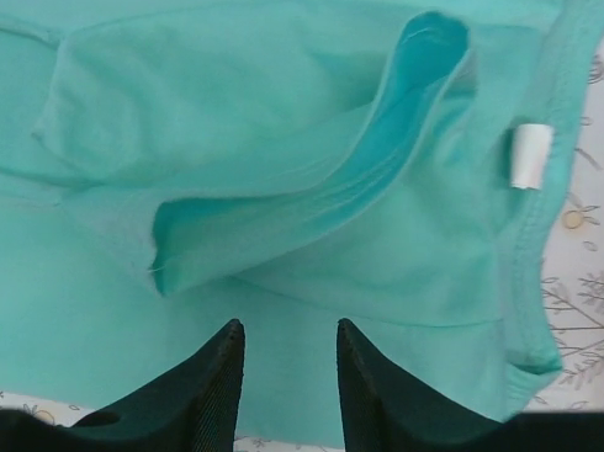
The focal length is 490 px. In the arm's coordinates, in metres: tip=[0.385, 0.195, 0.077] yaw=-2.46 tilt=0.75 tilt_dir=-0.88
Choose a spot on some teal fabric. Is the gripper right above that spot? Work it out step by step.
Teal fabric: pixel (149, 157)
Going straight down, the gripper lands at: (291, 294)
Error right in the image ≈ -0.060 m
Error up in the image ≈ 0.058 m
Image right, in the arm's axes = (cos(yaw), sin(yaw)) = (cos(-2.46), sin(-2.46)) = (-0.777, -0.630)
Image up, in the arm's axes = (-sin(yaw), cos(yaw)) = (0.630, -0.777)
Move = error right × image right + error up × image up = -0.060 × (-0.777, -0.630) + 0.058 × (0.630, -0.777) = (0.083, -0.007) m
Goal = tip + move = (0.385, 0.195) + (0.083, -0.007) = (0.468, 0.188) m
Length of the move = √(0.083² + (-0.007)²) = 0.083 m
Lined up (within 0.02 m)? 0.083 ≥ 0.02, so no
